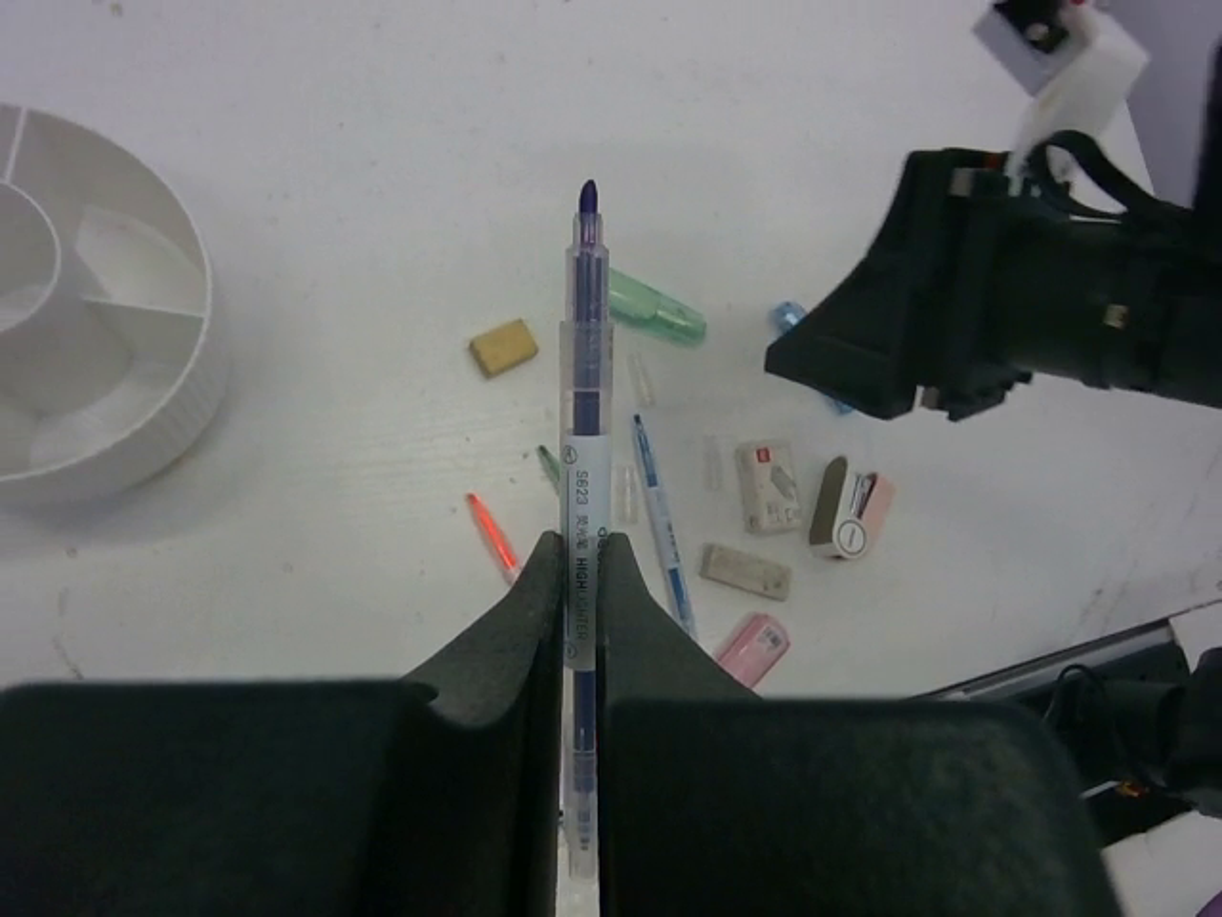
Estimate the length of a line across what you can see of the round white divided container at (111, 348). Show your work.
Physical size ≈ 13.9 cm
Edges: (113, 144), (113, 490)
Size in pixels = 490 - 144 = 346 px
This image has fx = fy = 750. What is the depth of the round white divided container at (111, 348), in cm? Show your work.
Distance = focal length · physical size / size in pixels = 750 · 13.9 / 346 = 30.1 cm
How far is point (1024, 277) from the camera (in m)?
0.263
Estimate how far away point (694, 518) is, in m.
0.448
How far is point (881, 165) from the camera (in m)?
0.557
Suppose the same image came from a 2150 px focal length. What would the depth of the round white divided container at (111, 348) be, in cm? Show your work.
Distance = focal length · physical size / size in pixels = 2150 · 13.9 / 346 = 86.4 cm
